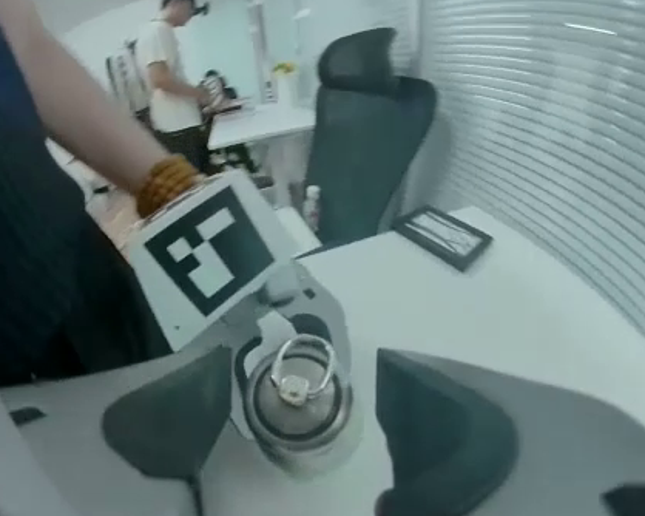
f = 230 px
A string stretched from the spot at pixel (340, 268) to the spot at pixel (204, 311) would measure 25.7 cm.
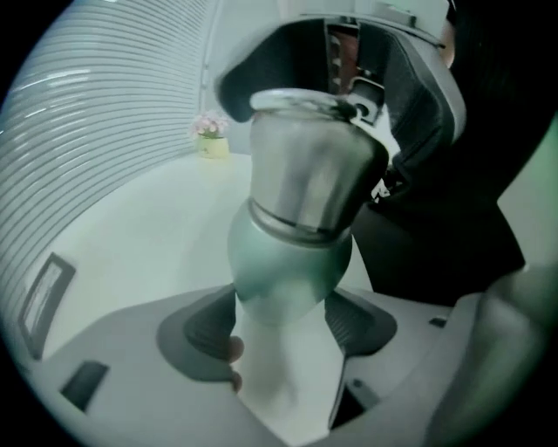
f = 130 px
A string stretched from the spot at pixel (328, 264) to the travel cup near (290, 261) would measure 2.0 cm.
